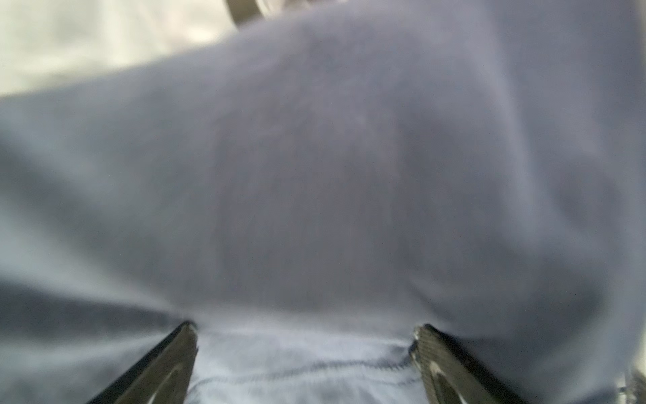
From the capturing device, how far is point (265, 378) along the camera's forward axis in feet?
0.349

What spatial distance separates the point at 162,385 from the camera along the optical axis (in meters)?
0.067

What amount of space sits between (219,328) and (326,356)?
50mm

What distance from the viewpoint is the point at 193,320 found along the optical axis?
9.8cm

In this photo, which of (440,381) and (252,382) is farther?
(252,382)

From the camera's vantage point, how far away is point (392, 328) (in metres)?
0.098

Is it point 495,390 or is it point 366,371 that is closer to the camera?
point 495,390

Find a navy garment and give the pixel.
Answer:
(350, 157)

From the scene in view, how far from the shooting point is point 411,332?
98 millimetres

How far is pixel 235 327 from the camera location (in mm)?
99

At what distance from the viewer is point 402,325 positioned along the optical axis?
0.097 m

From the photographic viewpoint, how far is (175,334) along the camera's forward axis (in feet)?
0.266

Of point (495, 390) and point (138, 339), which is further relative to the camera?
point (138, 339)

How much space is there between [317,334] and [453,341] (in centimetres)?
5.3

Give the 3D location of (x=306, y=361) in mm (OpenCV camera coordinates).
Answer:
(-4, 69, 105)

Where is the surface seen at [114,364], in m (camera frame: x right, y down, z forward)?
(-0.088, 0.066, 0.098)

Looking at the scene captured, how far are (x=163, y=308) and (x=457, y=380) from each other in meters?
0.116
